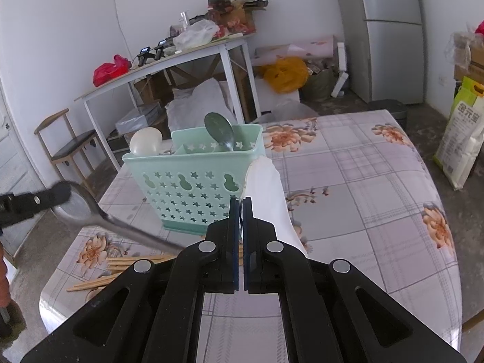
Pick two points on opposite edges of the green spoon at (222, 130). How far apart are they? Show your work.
Real size ≈ 2.9 cm
Edge pixels: (212, 138), (231, 124)
Size in pixels = sqrt((231 - 212)^2 + (138 - 124)^2) = 24 px
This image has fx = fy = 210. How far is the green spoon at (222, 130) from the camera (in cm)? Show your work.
Distance = focal length * real size / size in pixels = 210 * 2.9 / 24 = 25.4 cm
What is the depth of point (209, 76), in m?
1.774
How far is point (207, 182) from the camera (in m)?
0.225
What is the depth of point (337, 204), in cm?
28.1
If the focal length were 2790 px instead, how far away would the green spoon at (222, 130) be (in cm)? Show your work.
Distance = focal length * real size / size in pixels = 2790 * 2.9 / 24 = 337.1 cm
